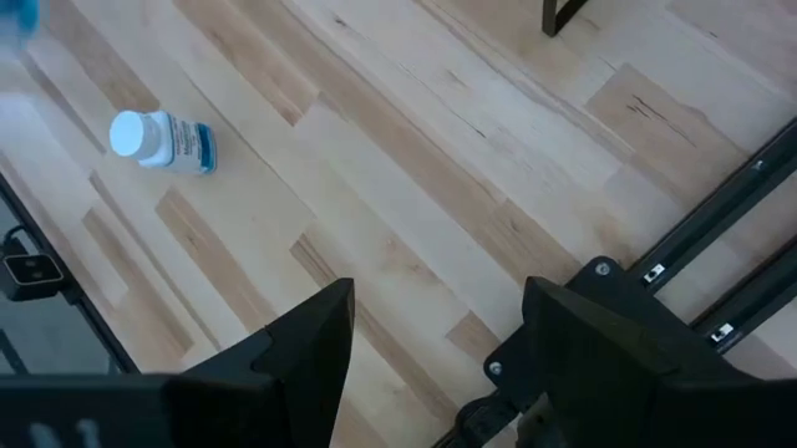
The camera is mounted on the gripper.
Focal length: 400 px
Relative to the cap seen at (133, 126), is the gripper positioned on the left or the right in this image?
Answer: right
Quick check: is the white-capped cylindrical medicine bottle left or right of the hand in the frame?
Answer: left
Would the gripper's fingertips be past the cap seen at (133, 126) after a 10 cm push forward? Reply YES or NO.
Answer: NO
